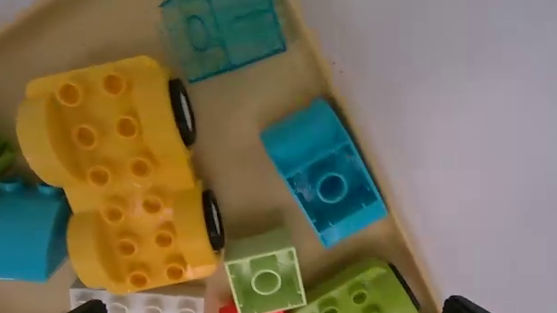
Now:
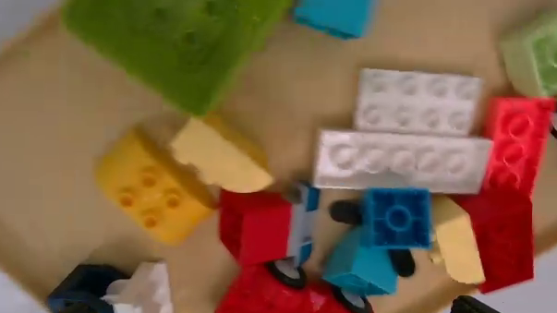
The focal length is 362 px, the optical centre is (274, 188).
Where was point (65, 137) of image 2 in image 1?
out of view
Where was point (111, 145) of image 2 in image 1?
out of view
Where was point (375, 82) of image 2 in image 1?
[84, 300]
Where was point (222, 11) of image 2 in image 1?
out of view
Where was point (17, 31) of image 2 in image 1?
out of view
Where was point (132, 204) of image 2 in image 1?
out of view
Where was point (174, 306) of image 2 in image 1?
out of view
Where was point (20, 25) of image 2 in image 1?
out of view
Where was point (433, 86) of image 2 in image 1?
[152, 304]
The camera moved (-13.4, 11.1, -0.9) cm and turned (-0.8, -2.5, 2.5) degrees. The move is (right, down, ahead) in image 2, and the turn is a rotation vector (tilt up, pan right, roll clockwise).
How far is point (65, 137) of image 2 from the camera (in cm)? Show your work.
Match in image 1: out of view, so can't triangulate
Estimated depth ≈ 19.8 cm
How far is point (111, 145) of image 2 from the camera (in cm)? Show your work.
Match in image 1: out of view, so can't triangulate
Estimated depth ≈ 20.1 cm
